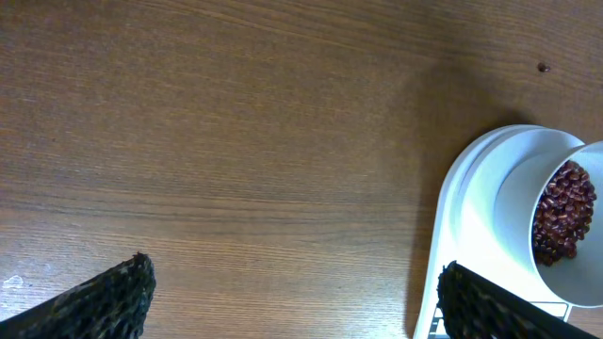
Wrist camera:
The left-right offset of the scale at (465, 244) with respect to the end effector is 14 centimeters to the right.
The planar move that aligns the end effector with the bowl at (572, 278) is 22 centimeters to the right and 11 centimeters down.
The forward distance from the fingertips along the approach axis to the bowl is 11 centimeters.
